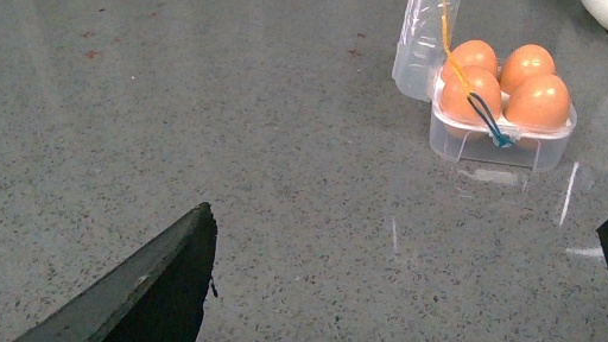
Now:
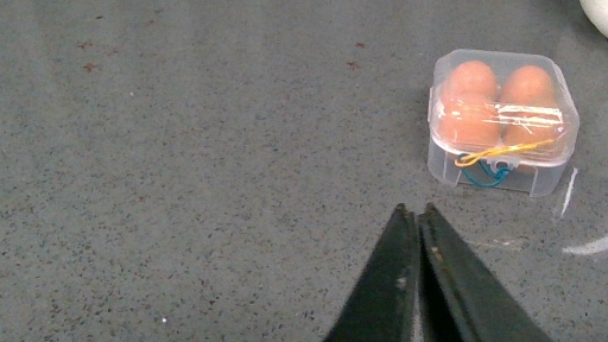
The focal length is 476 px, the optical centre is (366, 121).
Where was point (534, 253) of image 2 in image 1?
[539, 223]
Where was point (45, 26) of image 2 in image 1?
[48, 18]
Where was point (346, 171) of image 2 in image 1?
[347, 148]
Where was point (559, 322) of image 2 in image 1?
[565, 287]
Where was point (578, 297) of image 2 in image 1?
[584, 264]
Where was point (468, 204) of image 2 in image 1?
[470, 179]
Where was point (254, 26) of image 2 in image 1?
[256, 18]
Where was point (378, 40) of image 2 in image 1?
[378, 31]
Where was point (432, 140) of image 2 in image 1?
[434, 117]
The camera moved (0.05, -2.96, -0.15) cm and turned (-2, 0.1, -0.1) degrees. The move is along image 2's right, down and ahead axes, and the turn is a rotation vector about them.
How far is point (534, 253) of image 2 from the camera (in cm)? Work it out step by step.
Same point in image 1: (539, 223)
Lens distortion: small
Without the rotation = (539, 223) rotated by (2, -0.1, 0.1) degrees = (537, 206)
Disparity in y = 206 - 253 = -47 px
Pixels from centre = 206 - 121 = 85 px
Depth = (focal length × move down - pixels from centre × move ahead) / disparity = (476 × (-2.96) - 85 × (-0.15)) / (-47) = (-1408.96 - (-12.75)) / (-47) = -1396.21 / (-47) = 29.7 cm
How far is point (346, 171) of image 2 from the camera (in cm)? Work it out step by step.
Same point in image 1: (347, 148)
Lens distortion: small
Without the rotation = (347, 148) rotated by (2, -0.1, 0.1) degrees = (346, 131)
Disparity in y = 131 - 171 = -40 px
Pixels from centre = 131 - 121 = 10 px
Depth = (focal length × move down - pixels from centre × move ahead) / disparity = (476 × (-2.96) - 10 × (-0.15)) / (-40) = (-1408.96 - (-1.5)) / (-40) = -1407.46 / (-40) = 35.2 cm
